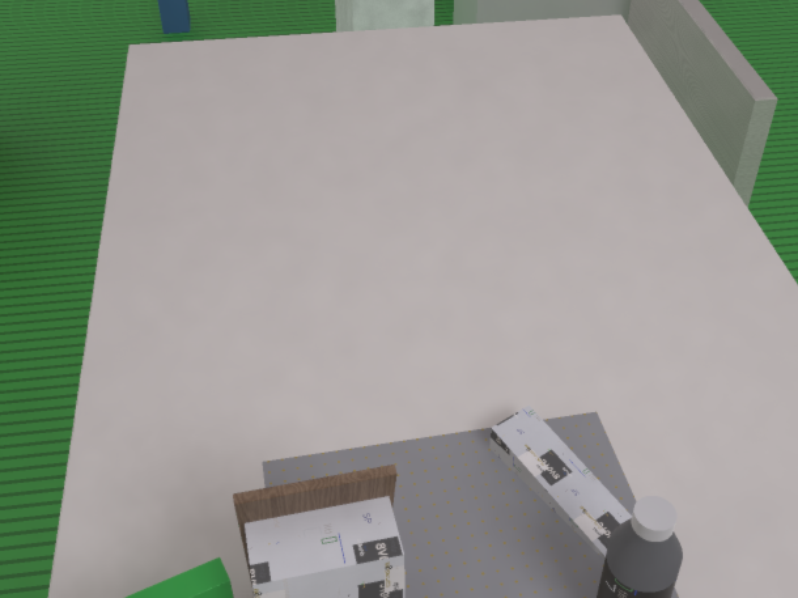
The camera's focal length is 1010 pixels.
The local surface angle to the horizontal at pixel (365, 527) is 0 deg.
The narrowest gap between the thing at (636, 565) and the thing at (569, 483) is 0.7 cm.
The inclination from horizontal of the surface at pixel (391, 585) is 90 deg.
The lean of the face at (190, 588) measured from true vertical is 89 deg.
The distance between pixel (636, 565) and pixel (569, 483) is 17.2 cm.
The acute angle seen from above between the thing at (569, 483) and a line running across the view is 54 deg.
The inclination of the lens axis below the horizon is 42 deg.
